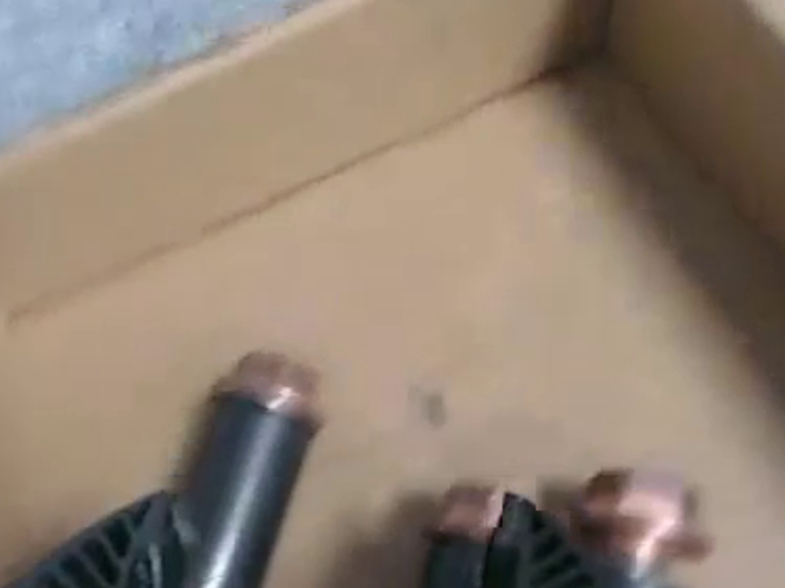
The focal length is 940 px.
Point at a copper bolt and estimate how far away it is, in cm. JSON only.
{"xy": [637, 515], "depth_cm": 13.8}
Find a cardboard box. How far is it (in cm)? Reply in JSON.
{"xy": [553, 185], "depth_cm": 18.4}
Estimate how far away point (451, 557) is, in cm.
14.5
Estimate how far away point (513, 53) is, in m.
0.184
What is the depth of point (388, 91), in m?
0.182
